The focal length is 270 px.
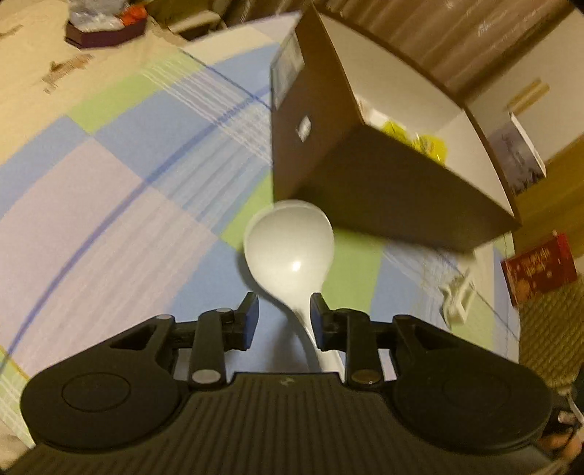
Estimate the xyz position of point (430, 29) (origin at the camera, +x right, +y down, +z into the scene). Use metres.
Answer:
(0.577, -0.841, 0.776)

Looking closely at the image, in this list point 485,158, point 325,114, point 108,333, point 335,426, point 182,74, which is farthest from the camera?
point 485,158

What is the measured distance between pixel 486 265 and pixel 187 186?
0.511m

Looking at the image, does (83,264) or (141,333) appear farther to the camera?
(83,264)

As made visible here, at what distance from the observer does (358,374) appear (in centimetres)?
6.2

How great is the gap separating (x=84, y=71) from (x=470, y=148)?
36.17 inches

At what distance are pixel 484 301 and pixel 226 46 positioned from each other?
563mm

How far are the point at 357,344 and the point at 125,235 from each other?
0.161 m

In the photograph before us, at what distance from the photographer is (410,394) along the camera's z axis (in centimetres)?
5.2

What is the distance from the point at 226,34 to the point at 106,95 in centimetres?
22.6

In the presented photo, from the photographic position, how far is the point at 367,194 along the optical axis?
21.3cm

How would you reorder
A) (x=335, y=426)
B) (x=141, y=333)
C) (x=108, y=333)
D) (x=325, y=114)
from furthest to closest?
(x=325, y=114) → (x=108, y=333) → (x=141, y=333) → (x=335, y=426)

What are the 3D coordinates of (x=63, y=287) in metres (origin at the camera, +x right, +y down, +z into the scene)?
(-0.144, 0.033, 0.126)

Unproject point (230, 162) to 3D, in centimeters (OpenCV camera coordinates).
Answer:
(-5.2, -6.2, 22.9)

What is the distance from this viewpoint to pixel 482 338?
1.070ft

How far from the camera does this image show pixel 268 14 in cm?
105.4

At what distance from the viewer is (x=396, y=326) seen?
8.8 cm

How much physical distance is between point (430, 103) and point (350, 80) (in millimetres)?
156

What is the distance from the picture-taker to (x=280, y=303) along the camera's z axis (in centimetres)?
19.6

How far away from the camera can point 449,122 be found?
42.3cm

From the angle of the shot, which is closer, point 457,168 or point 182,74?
point 182,74

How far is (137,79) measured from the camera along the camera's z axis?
21.6 cm

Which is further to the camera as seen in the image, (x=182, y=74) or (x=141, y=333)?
(x=182, y=74)
